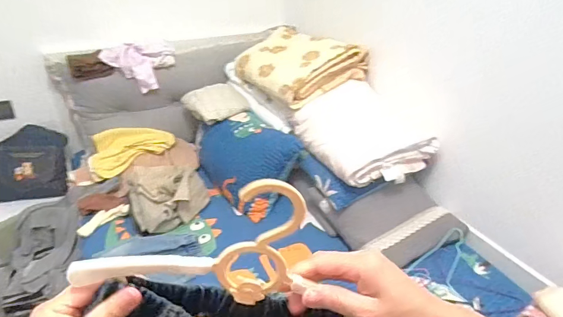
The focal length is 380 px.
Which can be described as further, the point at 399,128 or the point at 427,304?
the point at 399,128

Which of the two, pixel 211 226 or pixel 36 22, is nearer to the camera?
pixel 211 226

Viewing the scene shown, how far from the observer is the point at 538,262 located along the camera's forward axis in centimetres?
114.9

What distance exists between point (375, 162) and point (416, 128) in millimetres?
329

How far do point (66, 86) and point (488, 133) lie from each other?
1.639 m

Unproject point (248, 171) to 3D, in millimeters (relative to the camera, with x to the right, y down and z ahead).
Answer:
(-124, 48, 1444)

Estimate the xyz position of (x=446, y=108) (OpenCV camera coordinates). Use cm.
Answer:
(57.6, -17.5, 133.1)

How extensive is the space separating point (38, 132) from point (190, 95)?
2.118 ft

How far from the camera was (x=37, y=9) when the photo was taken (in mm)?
1660

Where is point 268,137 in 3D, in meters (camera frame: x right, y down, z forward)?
(-0.049, -0.078, 1.407)

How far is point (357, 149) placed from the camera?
4.493 ft

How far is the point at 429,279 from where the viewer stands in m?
1.174

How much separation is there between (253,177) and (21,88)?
116.9 cm

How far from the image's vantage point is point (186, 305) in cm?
32.0

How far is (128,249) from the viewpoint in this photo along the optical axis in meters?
1.258

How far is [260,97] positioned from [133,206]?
25.19 inches

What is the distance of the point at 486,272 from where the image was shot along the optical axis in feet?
3.927

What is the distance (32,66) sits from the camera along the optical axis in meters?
1.716

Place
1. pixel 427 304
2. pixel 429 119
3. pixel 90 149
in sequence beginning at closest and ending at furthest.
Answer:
pixel 427 304 → pixel 429 119 → pixel 90 149

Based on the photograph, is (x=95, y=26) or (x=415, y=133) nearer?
(x=415, y=133)

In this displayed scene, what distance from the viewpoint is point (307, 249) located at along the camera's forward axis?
1.296 m

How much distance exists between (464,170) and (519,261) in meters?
0.325

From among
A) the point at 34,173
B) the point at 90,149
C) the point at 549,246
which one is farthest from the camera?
the point at 90,149
